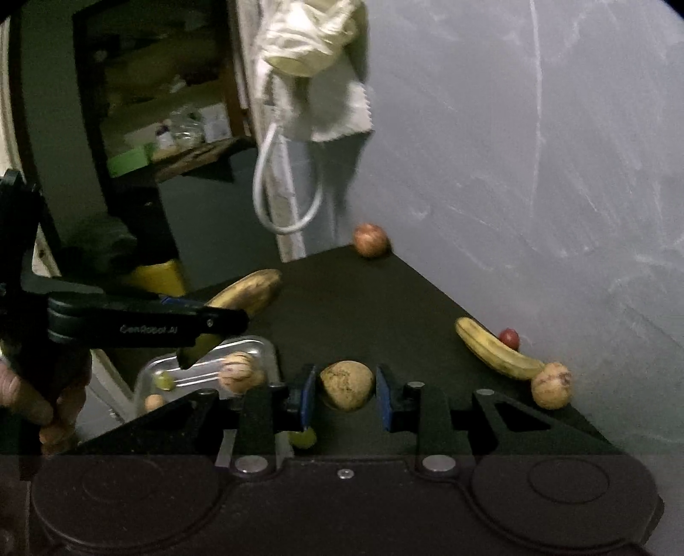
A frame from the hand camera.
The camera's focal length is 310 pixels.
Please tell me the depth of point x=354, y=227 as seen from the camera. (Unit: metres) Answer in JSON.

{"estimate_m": 0.760}

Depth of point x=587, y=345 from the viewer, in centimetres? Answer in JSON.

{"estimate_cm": 26.6}

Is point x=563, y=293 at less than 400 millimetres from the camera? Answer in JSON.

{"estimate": true}

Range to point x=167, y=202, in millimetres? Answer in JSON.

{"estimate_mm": 996}

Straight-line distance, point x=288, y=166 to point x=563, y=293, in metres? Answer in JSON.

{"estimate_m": 0.704}

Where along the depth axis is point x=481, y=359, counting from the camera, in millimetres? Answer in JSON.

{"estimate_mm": 359}

